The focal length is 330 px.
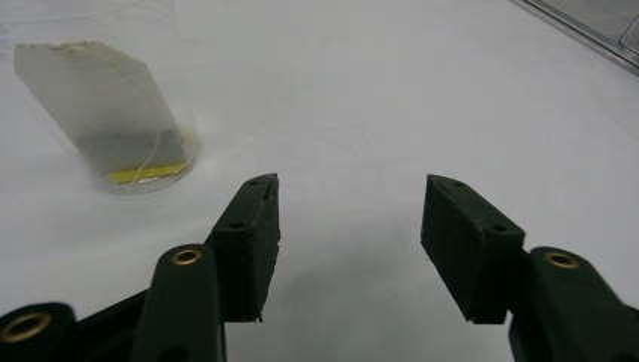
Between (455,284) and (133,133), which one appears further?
(133,133)

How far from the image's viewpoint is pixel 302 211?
0.139m

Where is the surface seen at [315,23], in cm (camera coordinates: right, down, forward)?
(-0.2, -11.8, 24.5)

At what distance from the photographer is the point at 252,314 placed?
0.071 metres

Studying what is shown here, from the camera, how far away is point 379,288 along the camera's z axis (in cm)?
12.0

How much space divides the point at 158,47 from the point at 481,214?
219 millimetres

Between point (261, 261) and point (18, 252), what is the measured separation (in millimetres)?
108

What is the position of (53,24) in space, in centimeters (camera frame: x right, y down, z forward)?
(-18.1, -10.7, 22.2)

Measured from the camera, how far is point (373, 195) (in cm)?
14.7

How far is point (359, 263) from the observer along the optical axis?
126mm

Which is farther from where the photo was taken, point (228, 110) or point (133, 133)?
point (228, 110)

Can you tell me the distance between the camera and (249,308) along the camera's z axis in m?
0.071

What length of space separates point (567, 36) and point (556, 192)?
0.177 metres

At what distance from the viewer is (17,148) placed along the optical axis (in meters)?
0.151

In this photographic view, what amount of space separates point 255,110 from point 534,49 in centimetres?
21.3

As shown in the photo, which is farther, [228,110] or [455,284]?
[228,110]

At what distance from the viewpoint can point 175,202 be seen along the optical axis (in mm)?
138

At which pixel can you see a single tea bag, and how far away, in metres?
(97, 113), 0.114 metres
